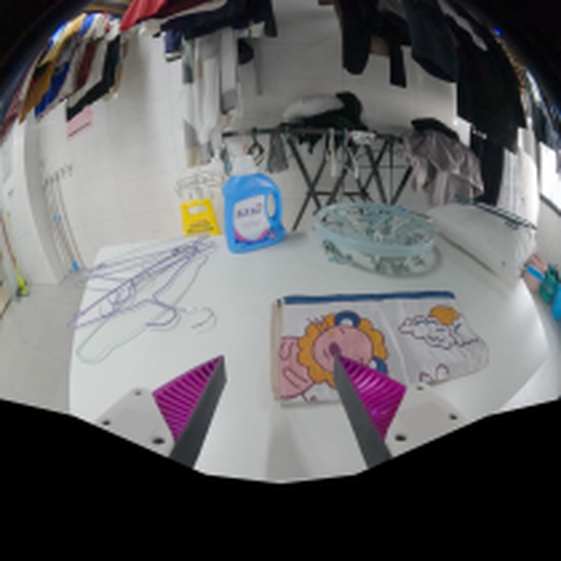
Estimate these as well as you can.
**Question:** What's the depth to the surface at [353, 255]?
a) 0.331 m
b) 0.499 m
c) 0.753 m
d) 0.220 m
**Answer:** b

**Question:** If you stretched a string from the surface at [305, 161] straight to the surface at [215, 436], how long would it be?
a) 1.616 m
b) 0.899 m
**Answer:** a

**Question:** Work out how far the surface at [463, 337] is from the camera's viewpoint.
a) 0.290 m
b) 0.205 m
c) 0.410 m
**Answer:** a

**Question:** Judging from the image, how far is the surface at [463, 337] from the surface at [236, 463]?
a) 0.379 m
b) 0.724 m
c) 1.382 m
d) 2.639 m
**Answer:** a

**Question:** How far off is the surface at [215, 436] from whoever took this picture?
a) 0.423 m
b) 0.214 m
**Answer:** b

